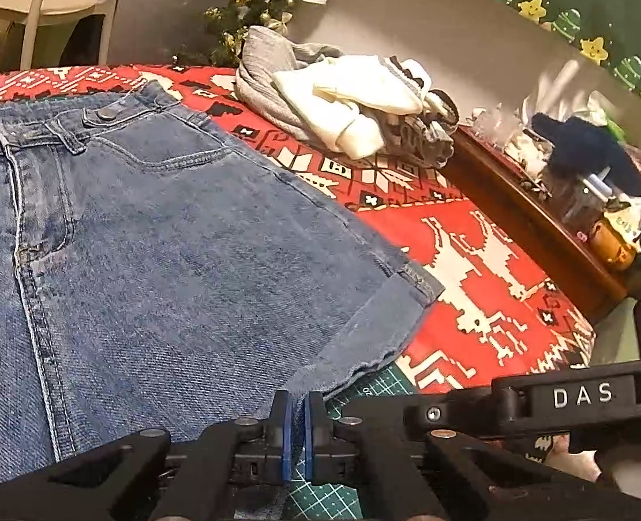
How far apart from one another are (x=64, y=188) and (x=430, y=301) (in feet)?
0.87

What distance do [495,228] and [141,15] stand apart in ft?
5.06

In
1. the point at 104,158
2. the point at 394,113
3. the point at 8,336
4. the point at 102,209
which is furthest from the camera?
the point at 394,113

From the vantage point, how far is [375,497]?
2.79 inches

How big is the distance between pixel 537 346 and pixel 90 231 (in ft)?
1.19

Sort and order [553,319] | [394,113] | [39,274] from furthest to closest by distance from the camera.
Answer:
[394,113]
[553,319]
[39,274]

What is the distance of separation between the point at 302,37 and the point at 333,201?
1.39 meters

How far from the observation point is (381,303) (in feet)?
0.94

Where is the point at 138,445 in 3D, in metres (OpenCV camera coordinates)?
(-0.040, 0.040, 0.082)

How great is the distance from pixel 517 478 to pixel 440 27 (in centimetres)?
131.6

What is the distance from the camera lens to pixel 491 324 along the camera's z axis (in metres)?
0.34

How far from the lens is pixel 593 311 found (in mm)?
730

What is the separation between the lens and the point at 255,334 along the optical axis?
220mm

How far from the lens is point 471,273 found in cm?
38.7

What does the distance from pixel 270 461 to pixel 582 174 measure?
33.98 inches

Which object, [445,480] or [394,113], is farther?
[394,113]

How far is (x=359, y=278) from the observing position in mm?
294

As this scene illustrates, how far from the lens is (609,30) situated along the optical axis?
2.358 ft

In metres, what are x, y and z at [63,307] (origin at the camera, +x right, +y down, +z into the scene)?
(-0.121, 0.020, 0.176)

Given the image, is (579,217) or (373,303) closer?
(373,303)

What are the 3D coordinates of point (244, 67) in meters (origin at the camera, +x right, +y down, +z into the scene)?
(-0.089, -0.237, 0.482)

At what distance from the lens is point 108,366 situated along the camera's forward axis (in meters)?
0.17

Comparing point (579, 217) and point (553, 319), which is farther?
point (579, 217)
